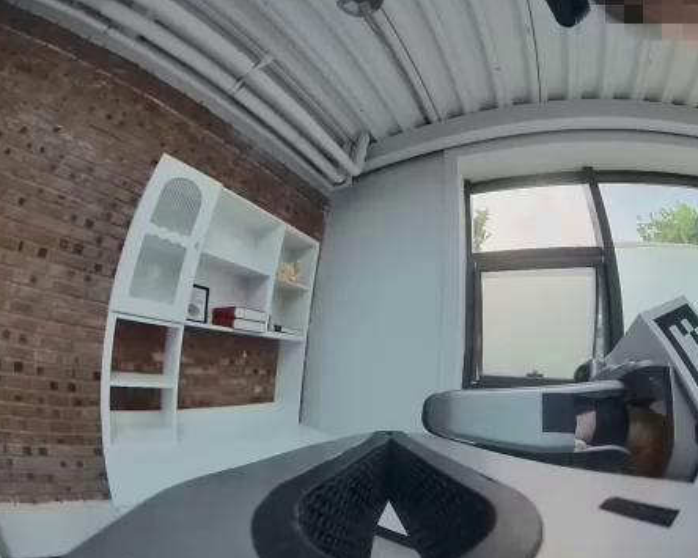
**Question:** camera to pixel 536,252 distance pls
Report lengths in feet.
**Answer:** 4.3

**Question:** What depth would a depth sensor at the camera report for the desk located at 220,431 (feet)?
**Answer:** 3.2

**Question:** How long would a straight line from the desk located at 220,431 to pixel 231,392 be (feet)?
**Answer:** 1.0

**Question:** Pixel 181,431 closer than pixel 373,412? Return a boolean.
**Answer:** True

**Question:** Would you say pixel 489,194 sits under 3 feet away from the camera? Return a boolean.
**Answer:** False

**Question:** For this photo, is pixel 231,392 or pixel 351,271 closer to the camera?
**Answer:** pixel 231,392

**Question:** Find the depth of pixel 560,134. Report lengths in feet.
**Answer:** 3.8

